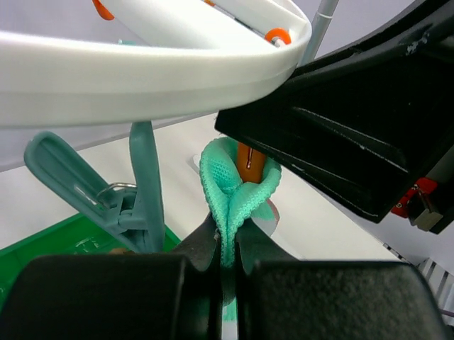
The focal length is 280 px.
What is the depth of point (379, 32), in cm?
11.6
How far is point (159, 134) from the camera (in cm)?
76.2
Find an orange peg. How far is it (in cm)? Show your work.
Pixel: (252, 159)
Endpoints: (249, 181), (251, 148)
Span in the image = sqrt((251 - 249)^2 + (181 - 148)^2) = 33 px
Real span: about 1.6 cm
Depth = focal length * real span / span in the image = 280 * 1.6 / 33 = 13.6 cm
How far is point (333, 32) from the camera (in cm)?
64.4
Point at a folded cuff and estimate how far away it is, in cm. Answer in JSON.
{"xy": [237, 188], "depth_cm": 12.6}
